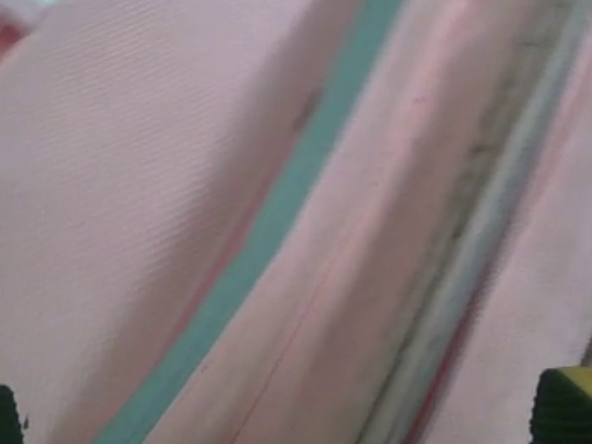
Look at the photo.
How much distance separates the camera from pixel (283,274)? 0.15 m.
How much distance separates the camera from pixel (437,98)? 0.16 m.
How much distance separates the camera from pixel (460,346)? 0.15 m.
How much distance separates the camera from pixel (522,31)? 0.16 m.
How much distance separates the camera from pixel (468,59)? 0.16 m.
